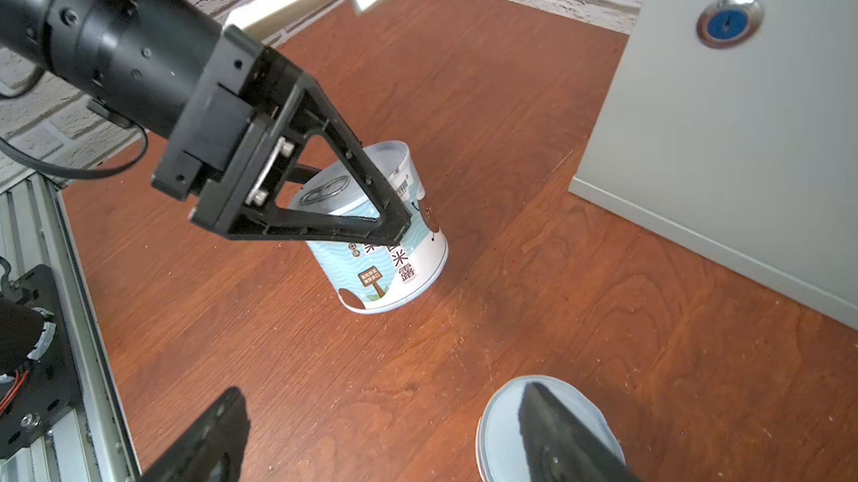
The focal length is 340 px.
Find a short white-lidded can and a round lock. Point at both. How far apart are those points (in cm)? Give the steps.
Short white-lidded can: at (380, 277), depth ≈ 17.9 cm
Round lock: at (729, 21), depth ≈ 18.2 cm
Gap in the image plane ≈ 22.8 cm
Depth gap = 18.2 - 17.9 = 0.3 cm
Distance = sqrt(gap in the image plane^2 + depth gap^2) = sqrt(22.8^2 + 0.3^2) = 22.8 cm
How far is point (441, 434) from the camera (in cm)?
25.4
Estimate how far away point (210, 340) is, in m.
0.331
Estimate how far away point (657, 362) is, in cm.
25.2
